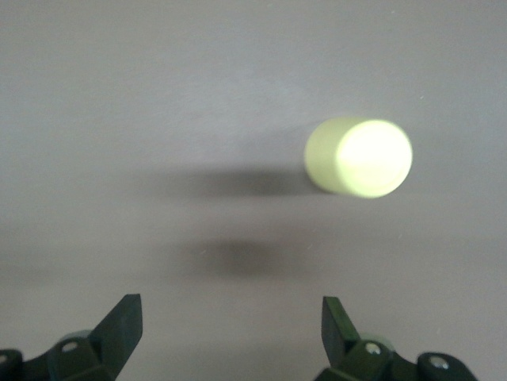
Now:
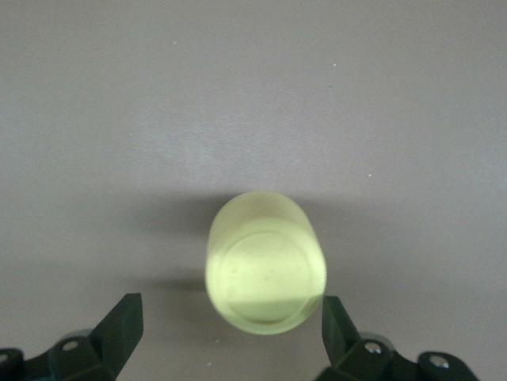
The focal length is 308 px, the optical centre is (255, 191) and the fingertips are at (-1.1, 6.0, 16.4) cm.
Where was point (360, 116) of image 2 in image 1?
[413, 51]
